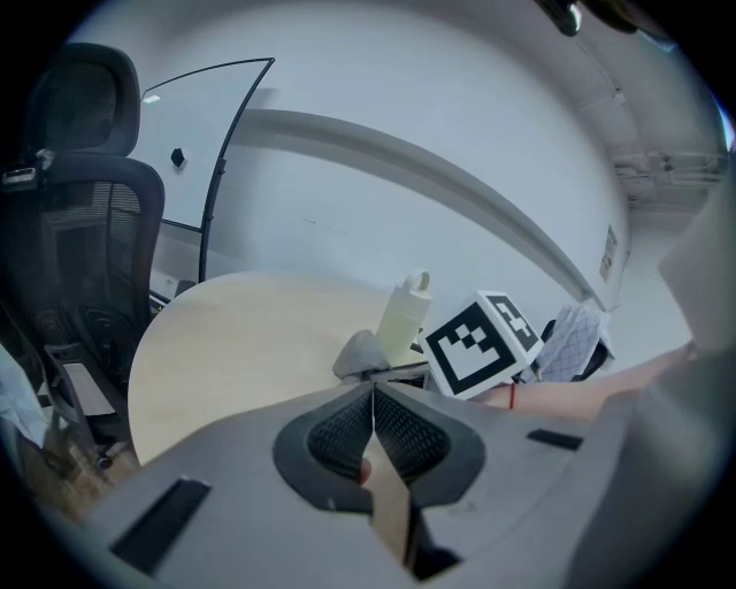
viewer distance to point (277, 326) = 352 millimeters
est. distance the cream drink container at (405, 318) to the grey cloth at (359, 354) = 85 millimeters
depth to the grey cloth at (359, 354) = 242 millimeters
